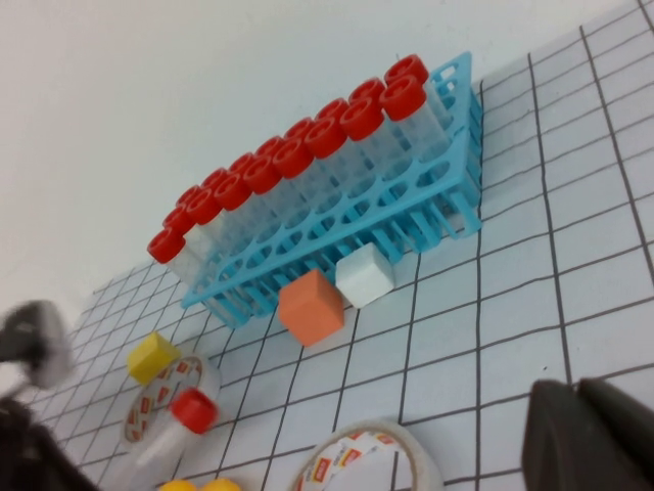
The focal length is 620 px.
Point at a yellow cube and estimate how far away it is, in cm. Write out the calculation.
Location: (153, 354)
Edges: (131, 376), (168, 342)
Span in the image = sqrt((168 - 131)^2 + (376 - 342)^2) = 50 px
Physical span: about 4.0 cm
Distance from the camera = focal length * physical span / span in the image = 620 * 4.0 / 50 = 49.6 cm
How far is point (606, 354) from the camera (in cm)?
29.1
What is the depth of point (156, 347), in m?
0.510
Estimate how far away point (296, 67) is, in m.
0.599
